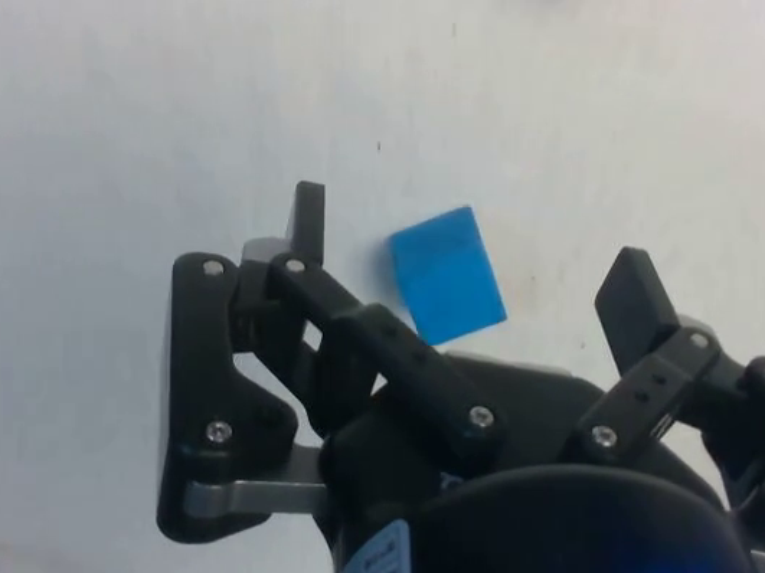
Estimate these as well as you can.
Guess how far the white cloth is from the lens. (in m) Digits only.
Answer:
0.467
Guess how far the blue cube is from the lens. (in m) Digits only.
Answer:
0.462
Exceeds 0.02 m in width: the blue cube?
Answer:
Yes.
